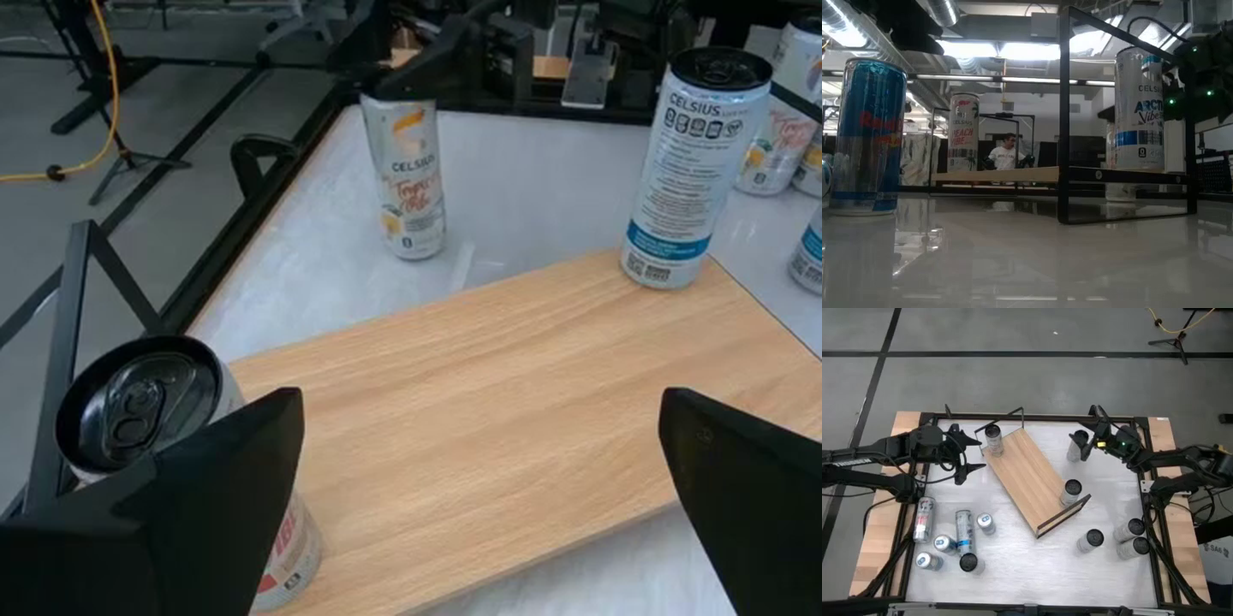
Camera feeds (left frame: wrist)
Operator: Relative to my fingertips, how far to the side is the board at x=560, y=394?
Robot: Right: 7.6cm.
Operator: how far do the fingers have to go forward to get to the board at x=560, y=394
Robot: 22.3cm.
